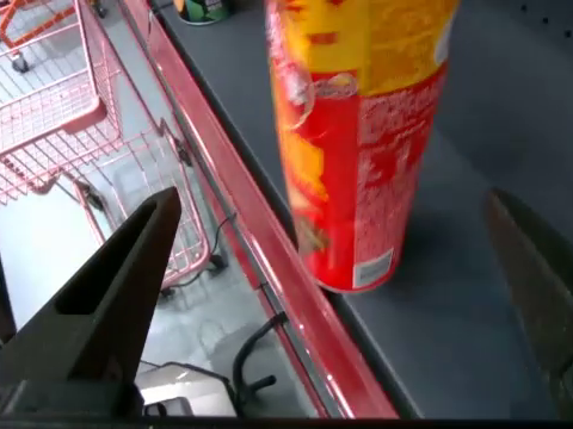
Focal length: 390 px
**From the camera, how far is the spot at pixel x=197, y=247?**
About 130.7 cm.

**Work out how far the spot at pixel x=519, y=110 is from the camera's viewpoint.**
Depth: 31.6 cm.

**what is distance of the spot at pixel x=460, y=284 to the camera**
It's about 24.3 cm away.

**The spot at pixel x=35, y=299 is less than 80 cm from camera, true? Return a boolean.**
False

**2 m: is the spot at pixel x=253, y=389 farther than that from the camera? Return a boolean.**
False

